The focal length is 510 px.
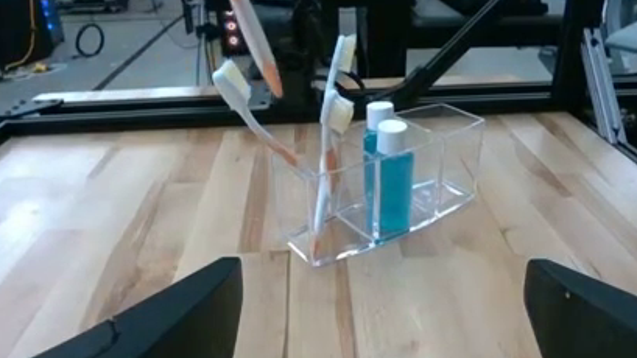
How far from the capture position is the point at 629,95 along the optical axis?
63.0 centimetres

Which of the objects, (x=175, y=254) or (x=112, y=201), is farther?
(x=112, y=201)

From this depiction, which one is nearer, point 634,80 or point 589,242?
point 589,242

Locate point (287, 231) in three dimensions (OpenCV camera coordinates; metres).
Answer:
(-0.026, 0.045, 0.430)

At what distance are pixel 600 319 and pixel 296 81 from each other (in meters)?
0.575

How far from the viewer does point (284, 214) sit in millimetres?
454

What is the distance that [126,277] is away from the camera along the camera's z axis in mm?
382

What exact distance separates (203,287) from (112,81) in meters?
3.830

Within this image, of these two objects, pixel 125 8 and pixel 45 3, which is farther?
pixel 125 8

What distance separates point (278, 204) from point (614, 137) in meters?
0.393

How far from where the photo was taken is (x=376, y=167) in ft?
1.272

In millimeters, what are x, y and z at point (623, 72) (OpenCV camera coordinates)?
(436, -152, 701)

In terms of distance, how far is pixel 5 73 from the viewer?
3.809 meters

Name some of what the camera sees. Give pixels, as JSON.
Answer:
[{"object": "clear plastic holder", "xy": [405, 178]}]

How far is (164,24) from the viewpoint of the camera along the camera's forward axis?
5.052 metres

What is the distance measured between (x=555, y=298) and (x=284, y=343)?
248 millimetres

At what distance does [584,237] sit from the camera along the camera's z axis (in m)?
0.402

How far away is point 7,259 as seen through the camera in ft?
1.346
